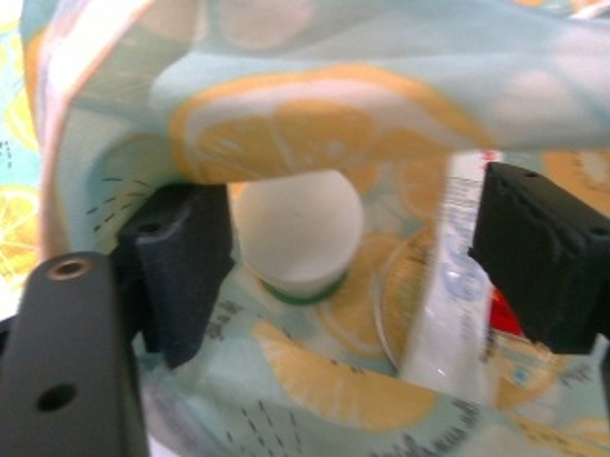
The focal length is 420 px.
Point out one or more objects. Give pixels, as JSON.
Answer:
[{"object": "white bottle", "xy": [298, 233]}]

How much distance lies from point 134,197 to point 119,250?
0.055 ft

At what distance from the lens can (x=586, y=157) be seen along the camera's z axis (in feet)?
0.616

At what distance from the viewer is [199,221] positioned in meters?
0.088

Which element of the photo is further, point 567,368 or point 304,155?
point 567,368

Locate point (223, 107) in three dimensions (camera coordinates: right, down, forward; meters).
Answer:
(-0.015, -0.022, 0.077)

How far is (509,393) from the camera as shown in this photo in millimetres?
137

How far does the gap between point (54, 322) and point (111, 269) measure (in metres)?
0.014

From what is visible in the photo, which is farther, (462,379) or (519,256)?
(462,379)

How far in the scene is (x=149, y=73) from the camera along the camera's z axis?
0.079 meters

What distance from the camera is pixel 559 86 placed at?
67mm

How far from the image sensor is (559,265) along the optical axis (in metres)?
0.072

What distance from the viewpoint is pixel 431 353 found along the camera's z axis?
139mm

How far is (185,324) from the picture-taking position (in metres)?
0.083

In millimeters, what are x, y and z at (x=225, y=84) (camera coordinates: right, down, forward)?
(-14, -27, 77)

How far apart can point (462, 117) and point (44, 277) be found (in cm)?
7.5

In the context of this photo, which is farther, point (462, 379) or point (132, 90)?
point (462, 379)
